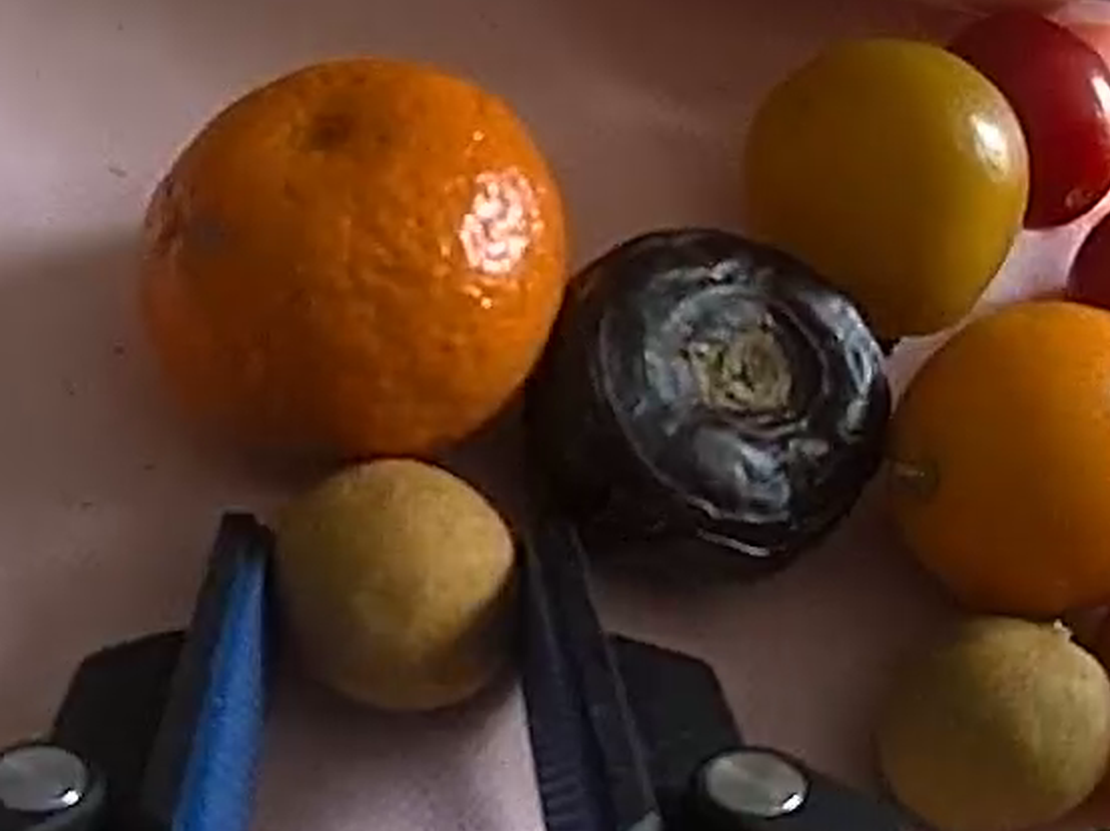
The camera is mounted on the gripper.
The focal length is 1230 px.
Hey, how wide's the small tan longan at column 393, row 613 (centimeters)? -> Something like 2 cm.
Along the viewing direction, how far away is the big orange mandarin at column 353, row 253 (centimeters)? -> 11 cm.
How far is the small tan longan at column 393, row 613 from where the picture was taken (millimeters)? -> About 107 mm from the camera.
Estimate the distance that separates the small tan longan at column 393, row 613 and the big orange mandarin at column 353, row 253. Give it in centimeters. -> Roughly 3 cm.
